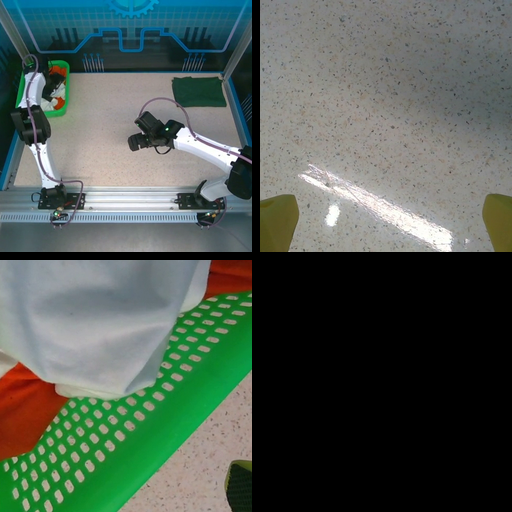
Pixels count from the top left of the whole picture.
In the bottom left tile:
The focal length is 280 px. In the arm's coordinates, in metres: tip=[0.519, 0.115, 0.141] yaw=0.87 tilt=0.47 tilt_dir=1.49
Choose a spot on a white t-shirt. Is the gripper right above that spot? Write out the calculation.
White t-shirt: pixel (59, 290)
Where the gripper would land: (38, 399)
Error right in the picture ≈ 0.000 m
Error up in the picture ≈ 0.060 m
Picture right, in the arm's axes = (cos(yaw), sin(yaw)) = (cos(0.87), sin(0.87)) = (0.645, 0.764)
Picture up, in the arm's axes = (-sin(yaw), cos(yaw)) = (-0.764, 0.645)
Move = error right × picture right + error up × picture up = 0.000 × (0.645, 0.764) + 0.060 × (-0.764, 0.645) = (-0.046, 0.039) m
Target = tip + move = (0.519, 0.115) + (-0.046, 0.039) = (0.473, 0.154) m
Distance to move = √((-0.046)² + 0.039²) = 0.060 m
Lined up (within 0.02 m)? 0.060 ≥ 0.02, so no
